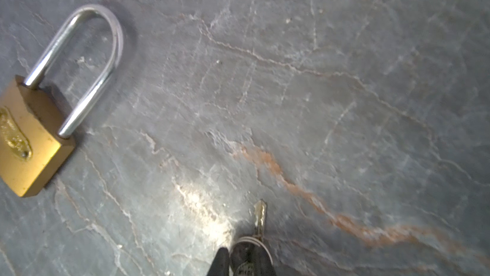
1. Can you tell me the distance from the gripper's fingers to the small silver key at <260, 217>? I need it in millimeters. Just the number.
20
